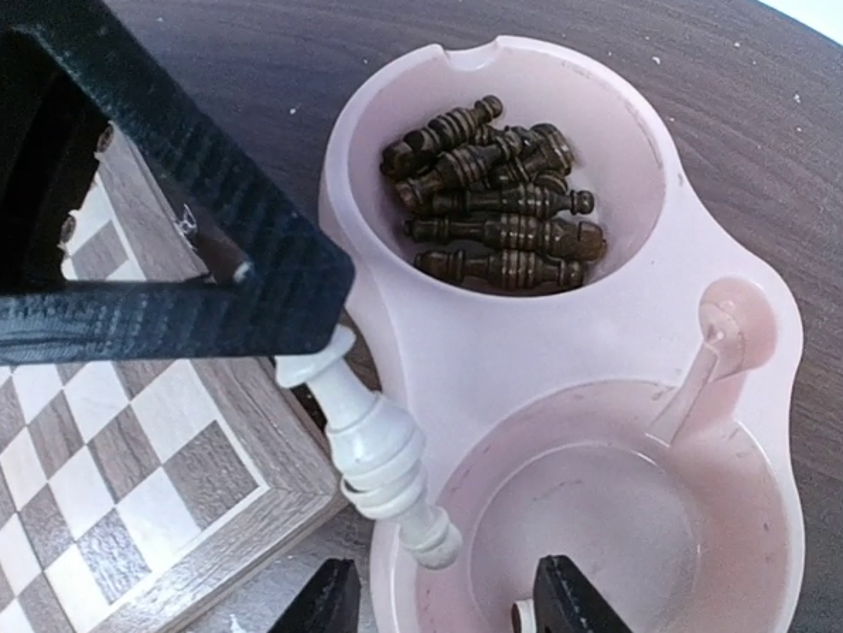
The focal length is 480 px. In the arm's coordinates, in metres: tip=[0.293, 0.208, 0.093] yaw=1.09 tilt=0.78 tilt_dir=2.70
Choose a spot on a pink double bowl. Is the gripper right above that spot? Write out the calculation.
Pink double bowl: at (604, 421)
Where the gripper would land: (447, 581)
Gap right in the picture ≈ 0.053 m
Gap up in the picture ≈ 0.043 m
Picture right, in the arm's axes = (cos(yaw), sin(yaw)) = (cos(1.09), sin(1.09)) = (0.462, 0.887)
Picture up, in the arm's axes = (-sin(yaw), cos(yaw)) = (-0.887, 0.462)
Move = gap right × picture right + gap up × picture up = 0.053 × (0.462, 0.887) + 0.043 × (-0.887, 0.462) = (-0.014, 0.067) m
Goal = tip + move = (0.293, 0.208) + (-0.014, 0.067) = (0.279, 0.275) m
Length of the move = √((-0.014)² + 0.067²) = 0.068 m
Lined up (within 0.02 m)? 0.068 ≥ 0.02, so no
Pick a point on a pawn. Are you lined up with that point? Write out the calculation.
Pawn: at (509, 271)
Where the gripper would land: (447, 581)
Gap right in the picture ≈ 0.024 m
Gap up in the picture ≈ 0.104 m
Picture right, in the arm's axes = (cos(yaw), sin(yaw)) = (cos(1.09), sin(1.09)) = (0.462, 0.887)
Picture up, in the arm's axes = (-sin(yaw), cos(yaw)) = (-0.887, 0.462)
Move = gap right × picture right + gap up × picture up = 0.024 × (0.462, 0.887) + 0.104 × (-0.887, 0.462) = (-0.081, 0.069) m
Goal = tip + move = (0.293, 0.208) + (-0.081, 0.069) = (0.212, 0.277) m
Length of the move = √((-0.081)² + 0.069²) = 0.106 m
Lined up (within 0.02 m)? 0.106 ≥ 0.02, so no
